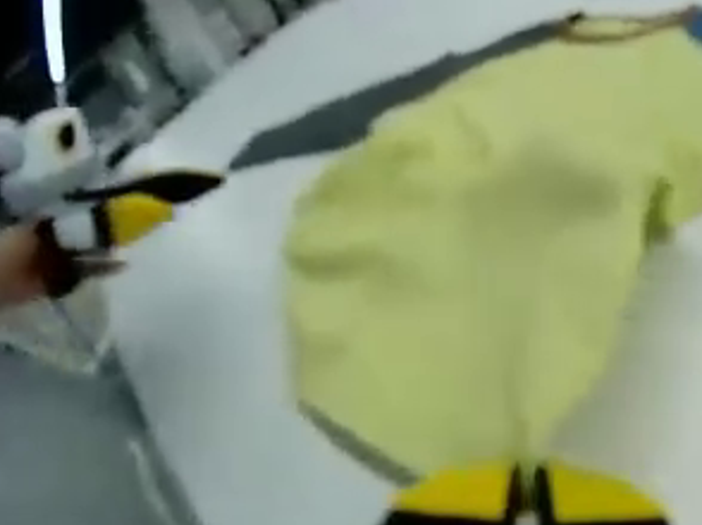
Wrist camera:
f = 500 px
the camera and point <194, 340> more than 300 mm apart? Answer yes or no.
Yes.
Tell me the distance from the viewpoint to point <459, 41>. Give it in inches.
Approximately 20.5 in.
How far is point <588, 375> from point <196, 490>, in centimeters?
approx 23.1 cm
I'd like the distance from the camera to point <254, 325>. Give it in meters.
About 0.342 m.
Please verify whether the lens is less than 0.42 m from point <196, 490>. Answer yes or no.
Yes.
